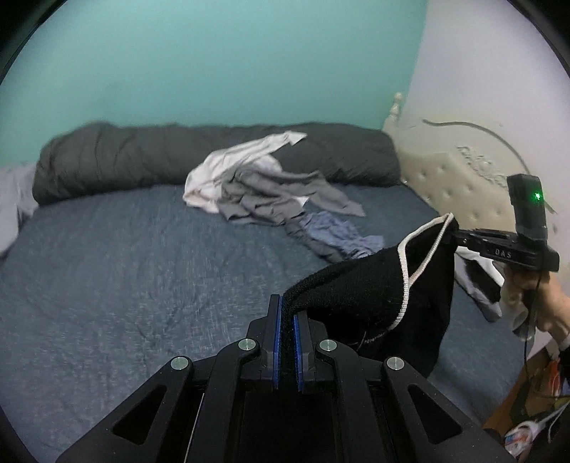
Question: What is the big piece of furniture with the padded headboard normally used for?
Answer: Sleeping or resting.

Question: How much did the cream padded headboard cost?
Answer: Can't tell from the photo.

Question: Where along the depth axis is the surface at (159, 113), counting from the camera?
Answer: 77.7 cm

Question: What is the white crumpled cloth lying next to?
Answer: It is lying next to some crumpled grey cloth on the bed.

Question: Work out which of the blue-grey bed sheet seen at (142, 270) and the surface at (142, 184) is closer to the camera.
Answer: the blue-grey bed sheet seen at (142, 270)

